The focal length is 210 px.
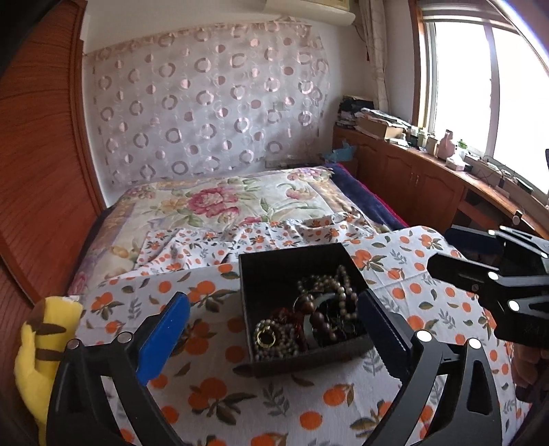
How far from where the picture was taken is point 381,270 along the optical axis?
288 mm

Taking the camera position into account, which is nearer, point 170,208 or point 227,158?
point 170,208

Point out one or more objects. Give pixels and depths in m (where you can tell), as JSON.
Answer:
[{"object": "floral quilt", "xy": [213, 202], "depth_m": 1.027}, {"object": "window", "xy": [480, 79]}, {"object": "black box", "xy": [275, 274], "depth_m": 0.253}, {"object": "yellow plush toy", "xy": [38, 347]}, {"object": "orange-print cloth", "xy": [213, 388], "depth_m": 0.161}]

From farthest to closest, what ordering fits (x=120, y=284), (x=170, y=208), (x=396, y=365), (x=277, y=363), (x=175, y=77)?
1. (x=175, y=77)
2. (x=170, y=208)
3. (x=120, y=284)
4. (x=277, y=363)
5. (x=396, y=365)

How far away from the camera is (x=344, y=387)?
0.524 ft

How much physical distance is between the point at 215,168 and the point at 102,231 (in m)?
1.358

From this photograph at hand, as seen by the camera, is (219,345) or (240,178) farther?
(240,178)

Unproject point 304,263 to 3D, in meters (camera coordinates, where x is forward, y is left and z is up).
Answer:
(0.255, -0.037, -0.037)

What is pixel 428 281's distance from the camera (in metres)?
0.260

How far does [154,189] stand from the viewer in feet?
3.665

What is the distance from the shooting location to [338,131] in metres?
1.936

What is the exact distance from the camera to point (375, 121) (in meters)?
1.420

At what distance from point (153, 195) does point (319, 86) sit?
179.4 centimetres

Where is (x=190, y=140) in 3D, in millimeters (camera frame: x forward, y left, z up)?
(1695, 769, 850)

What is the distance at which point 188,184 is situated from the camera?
1.215 m

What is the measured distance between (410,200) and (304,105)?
1.311 metres

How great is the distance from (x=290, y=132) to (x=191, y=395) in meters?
2.105

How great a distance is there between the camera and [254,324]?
0.221 metres
